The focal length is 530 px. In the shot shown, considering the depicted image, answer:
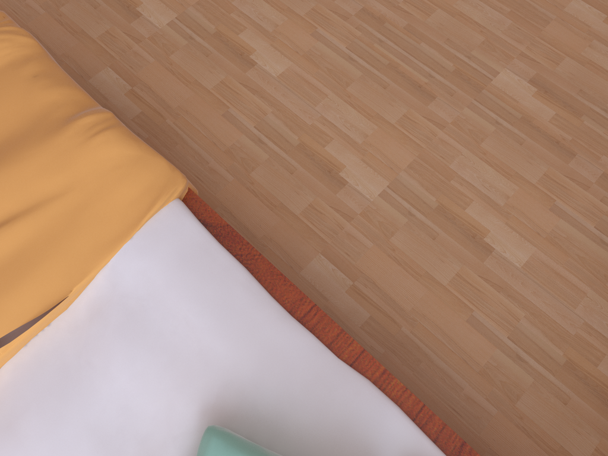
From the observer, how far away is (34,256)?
2.96 feet

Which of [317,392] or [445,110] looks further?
[445,110]

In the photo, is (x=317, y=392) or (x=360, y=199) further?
(x=360, y=199)

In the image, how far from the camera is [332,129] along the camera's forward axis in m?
1.40

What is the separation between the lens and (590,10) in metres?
1.56

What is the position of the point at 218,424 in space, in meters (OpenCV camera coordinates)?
(-0.13, 0.30, 0.81)

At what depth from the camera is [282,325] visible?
0.89 meters

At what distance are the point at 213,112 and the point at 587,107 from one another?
101cm

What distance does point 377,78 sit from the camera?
1.46 metres

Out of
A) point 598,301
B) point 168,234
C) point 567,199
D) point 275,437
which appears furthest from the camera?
point 567,199

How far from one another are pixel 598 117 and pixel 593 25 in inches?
12.8

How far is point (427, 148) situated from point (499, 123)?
0.71ft

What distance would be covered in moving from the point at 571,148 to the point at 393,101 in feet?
1.57

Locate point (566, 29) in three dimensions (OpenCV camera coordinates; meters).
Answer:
(0.76, -0.58, 1.53)

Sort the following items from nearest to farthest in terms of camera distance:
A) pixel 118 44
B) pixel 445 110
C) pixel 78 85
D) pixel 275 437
pixel 275 437, pixel 78 85, pixel 445 110, pixel 118 44

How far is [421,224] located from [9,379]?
36.0 inches

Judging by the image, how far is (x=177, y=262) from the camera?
0.92 metres

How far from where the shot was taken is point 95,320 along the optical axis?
889mm

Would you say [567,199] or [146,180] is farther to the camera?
[567,199]

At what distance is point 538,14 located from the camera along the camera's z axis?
1.55 meters

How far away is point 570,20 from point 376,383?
4.21 ft

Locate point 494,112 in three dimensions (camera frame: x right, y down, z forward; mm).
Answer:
(513, -311, 1418)

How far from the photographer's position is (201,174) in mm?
1343
